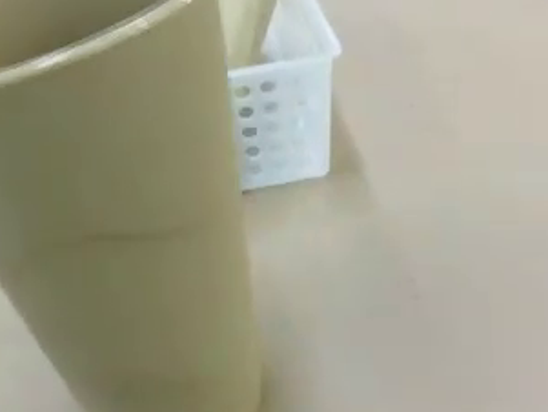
Tell me how far into the scene point (388,309) sits, measured from the camera. I need it in millimetres. approx. 268 mm
Tell which is farther away: point (530,179) or point (157,0). point (530,179)
Is point (530,185) or is point (40,50) the farther one from the camera? point (530,185)
Please determine whether point (33,270) is closer to the camera than point (519,194). (Y/N) Y
What's the straight distance from point (40,50) over to point (388,309) (millimetres)? approx. 167 mm
